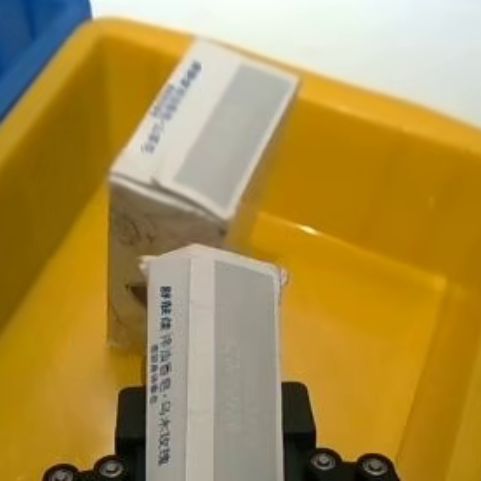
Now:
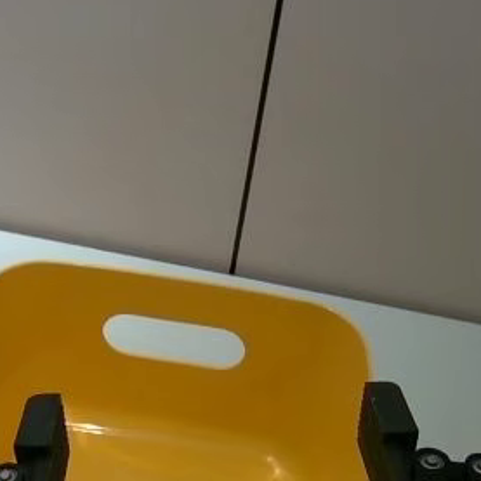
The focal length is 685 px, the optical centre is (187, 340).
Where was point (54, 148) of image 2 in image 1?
out of view
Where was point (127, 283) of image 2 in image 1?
out of view
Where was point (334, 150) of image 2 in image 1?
out of view
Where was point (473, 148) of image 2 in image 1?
out of view
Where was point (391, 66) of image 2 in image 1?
out of view
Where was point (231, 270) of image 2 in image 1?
out of view
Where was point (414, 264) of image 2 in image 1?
out of view
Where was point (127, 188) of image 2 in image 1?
out of view
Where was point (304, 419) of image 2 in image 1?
out of view
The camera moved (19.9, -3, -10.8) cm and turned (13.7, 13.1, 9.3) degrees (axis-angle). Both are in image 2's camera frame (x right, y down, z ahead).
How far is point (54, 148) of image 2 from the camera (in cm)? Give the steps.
In image 1: out of view, so can't triangulate
Depth ≈ 49.4 cm
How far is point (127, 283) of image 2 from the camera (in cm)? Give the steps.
In image 1: out of view, so can't triangulate
Depth ≈ 36.0 cm
